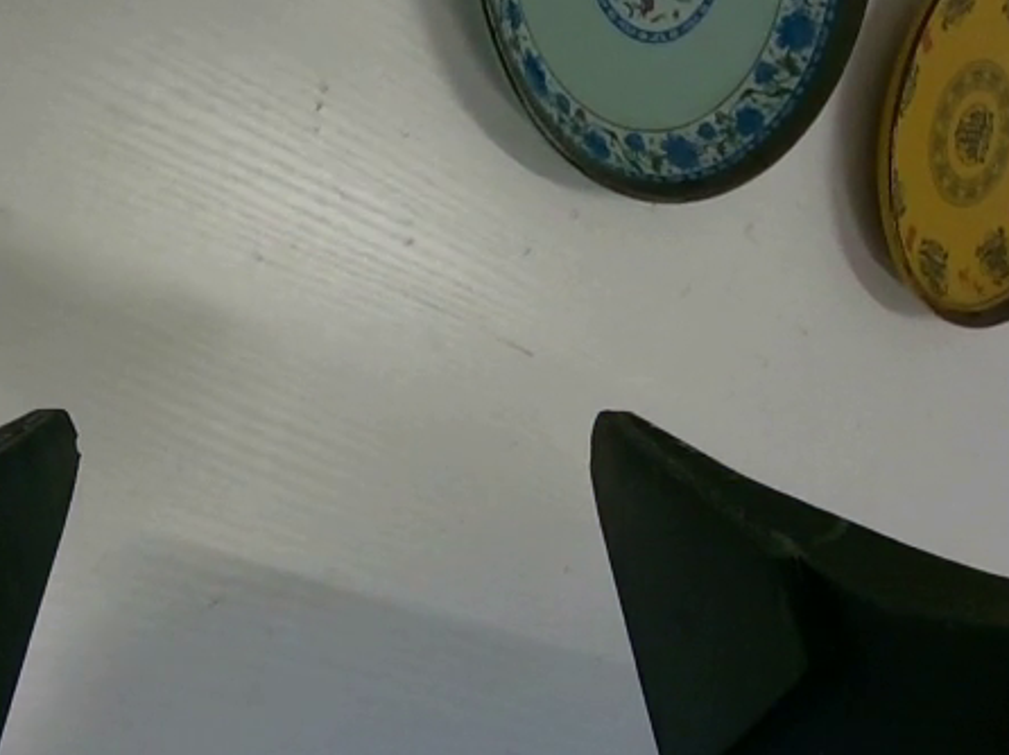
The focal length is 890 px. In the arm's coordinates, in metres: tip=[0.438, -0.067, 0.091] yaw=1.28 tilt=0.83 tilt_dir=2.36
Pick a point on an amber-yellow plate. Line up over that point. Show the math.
Amber-yellow plate: at (985, 172)
Where the gripper would land: (204, 345)
Error right in the picture ~ 0.315 m
Error up in the picture ~ 0.041 m
Picture right, in the arm's axes = (cos(yaw), sin(yaw)) = (cos(1.28), sin(1.28)) = (0.287, 0.958)
Picture up, in the arm's axes = (-sin(yaw), cos(yaw)) = (-0.958, 0.287)
Move = error right * picture right + error up * picture up = 0.315 * (0.287, 0.958) + 0.041 * (-0.958, 0.287) = (0.051, 0.314) m
New position = tip + move = (0.438, -0.067) + (0.051, 0.314) = (0.489, 0.247) m
Length of the move = sqrt(0.051**2 + 0.314**2) = 0.318 m
Lined up before moving (within 0.02 m)? 0.318 >= 0.02, so no
